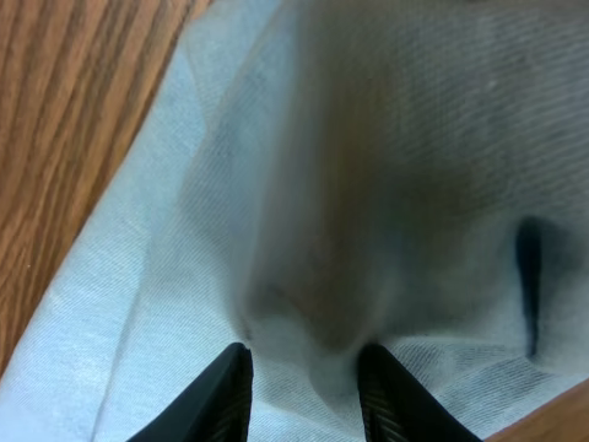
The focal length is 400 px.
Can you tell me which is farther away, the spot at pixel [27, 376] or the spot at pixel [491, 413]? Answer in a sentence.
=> Given the spot at pixel [27, 376] and the spot at pixel [491, 413], the farther one from the lens is the spot at pixel [27, 376].
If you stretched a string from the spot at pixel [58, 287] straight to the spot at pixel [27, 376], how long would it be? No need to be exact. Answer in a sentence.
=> The 3D distance between the spot at pixel [58, 287] and the spot at pixel [27, 376] comes to 2 inches.
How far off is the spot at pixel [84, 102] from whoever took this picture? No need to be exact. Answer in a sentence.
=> In camera coordinates, the spot at pixel [84, 102] has a depth of 4 inches.
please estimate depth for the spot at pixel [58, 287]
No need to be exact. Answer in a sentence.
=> The spot at pixel [58, 287] appears at a camera distance of 5 inches.
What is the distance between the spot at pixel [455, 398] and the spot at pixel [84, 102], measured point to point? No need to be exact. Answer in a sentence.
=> The estimated distance from the spot at pixel [84, 102] to the spot at pixel [455, 398] is 5 inches.
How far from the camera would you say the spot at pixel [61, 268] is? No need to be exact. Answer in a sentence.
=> The photo places the spot at pixel [61, 268] at a depth of 5 inches.
